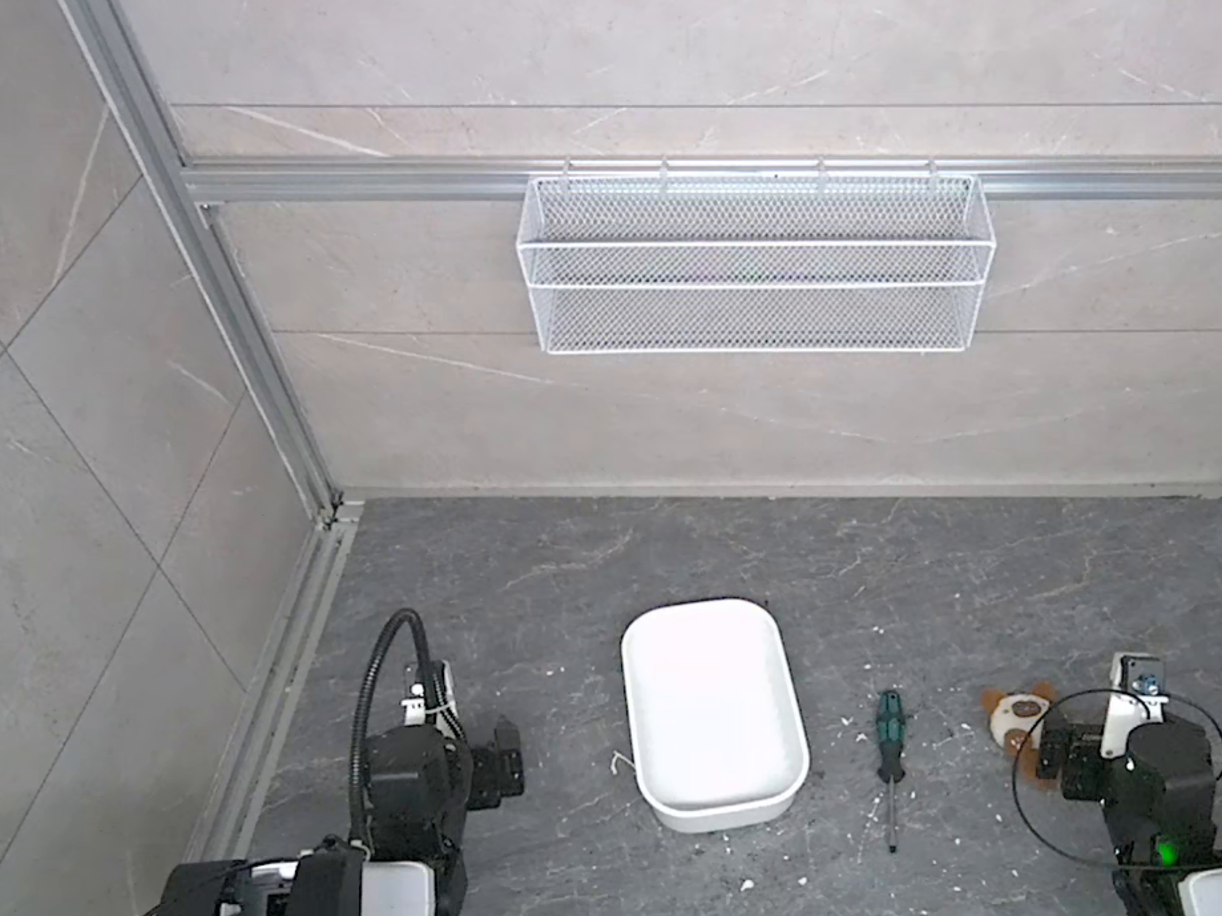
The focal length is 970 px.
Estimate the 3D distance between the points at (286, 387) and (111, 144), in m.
0.309
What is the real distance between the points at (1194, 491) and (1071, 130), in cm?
54.6
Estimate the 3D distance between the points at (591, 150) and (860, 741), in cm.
64.0
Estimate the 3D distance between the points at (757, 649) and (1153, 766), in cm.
43.9
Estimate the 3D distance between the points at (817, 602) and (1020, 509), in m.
0.302
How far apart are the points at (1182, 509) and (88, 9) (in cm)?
124.1
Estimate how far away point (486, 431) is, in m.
1.187
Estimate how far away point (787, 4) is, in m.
0.822
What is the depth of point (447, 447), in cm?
120.4
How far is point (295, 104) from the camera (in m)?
0.894
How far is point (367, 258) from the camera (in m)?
1.010
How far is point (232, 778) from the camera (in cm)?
103.5
